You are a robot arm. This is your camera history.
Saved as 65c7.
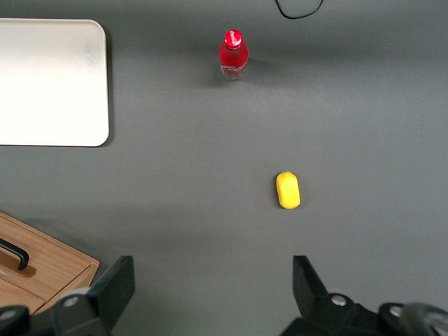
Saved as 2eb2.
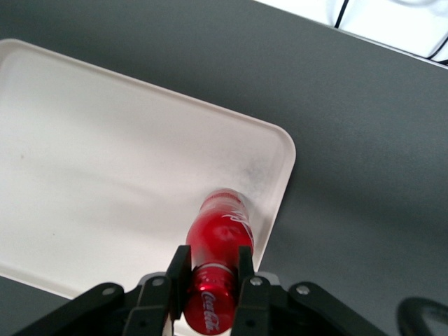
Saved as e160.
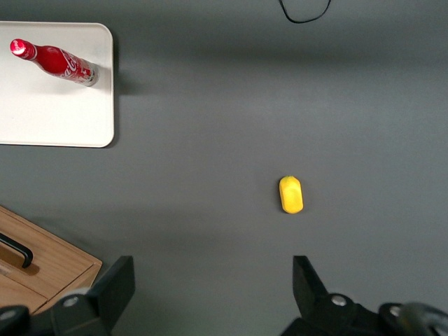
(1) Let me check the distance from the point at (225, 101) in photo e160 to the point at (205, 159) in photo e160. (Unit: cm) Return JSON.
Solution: {"result_cm": 13.6}
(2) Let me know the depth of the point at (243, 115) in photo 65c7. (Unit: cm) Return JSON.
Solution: {"result_cm": 59.0}
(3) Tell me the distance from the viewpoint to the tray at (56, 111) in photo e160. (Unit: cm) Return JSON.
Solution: {"result_cm": 61.0}
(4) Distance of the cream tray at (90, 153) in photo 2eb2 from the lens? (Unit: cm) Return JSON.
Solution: {"result_cm": 32.0}
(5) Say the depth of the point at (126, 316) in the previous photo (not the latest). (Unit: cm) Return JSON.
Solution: {"result_cm": 8.1}
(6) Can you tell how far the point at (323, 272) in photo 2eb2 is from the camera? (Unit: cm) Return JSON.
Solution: {"result_cm": 31.9}
